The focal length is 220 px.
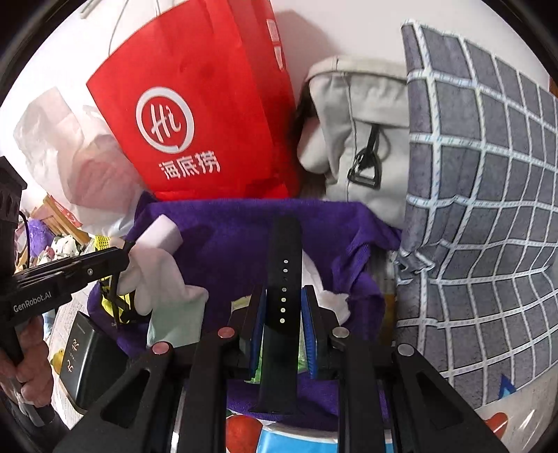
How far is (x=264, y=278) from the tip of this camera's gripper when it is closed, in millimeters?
88

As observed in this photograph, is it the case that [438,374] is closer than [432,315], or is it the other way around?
[438,374]

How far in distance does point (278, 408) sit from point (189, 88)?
25.6 cm

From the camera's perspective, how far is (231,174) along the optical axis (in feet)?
0.753

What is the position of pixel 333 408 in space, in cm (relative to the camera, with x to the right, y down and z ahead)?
(3.4, 11.4, 10.6)

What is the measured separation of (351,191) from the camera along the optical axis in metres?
0.206

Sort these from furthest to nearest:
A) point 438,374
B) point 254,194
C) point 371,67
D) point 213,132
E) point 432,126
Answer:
point 254,194
point 213,132
point 371,67
point 432,126
point 438,374

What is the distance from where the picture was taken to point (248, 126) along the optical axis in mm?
181

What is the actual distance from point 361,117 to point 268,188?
12.6 centimetres

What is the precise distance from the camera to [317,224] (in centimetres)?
22.0

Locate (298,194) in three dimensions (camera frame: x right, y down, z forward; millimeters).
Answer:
(18, -54, 270)

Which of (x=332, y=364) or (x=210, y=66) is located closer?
(x=332, y=364)

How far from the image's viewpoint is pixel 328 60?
135 mm

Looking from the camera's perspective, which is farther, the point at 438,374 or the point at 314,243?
the point at 314,243

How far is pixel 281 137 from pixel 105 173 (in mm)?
289

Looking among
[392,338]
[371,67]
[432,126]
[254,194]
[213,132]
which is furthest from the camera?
[254,194]

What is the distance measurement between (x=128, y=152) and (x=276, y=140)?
8.54 inches

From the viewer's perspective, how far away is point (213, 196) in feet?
0.857

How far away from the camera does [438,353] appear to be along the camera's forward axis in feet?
0.375

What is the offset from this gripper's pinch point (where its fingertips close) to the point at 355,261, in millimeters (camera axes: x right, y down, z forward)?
(60, -16, 45)

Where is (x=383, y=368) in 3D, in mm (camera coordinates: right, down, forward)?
(37, 49, 63)

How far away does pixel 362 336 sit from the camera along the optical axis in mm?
137

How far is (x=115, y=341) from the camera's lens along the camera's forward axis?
0.163 meters

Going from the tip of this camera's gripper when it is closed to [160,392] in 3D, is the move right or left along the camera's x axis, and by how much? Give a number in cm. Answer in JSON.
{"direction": "left", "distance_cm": 3.9}

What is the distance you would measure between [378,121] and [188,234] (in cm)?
26.3

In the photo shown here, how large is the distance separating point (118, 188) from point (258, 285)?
319 mm

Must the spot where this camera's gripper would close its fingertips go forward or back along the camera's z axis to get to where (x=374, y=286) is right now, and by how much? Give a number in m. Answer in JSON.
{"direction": "forward", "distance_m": 0.023}
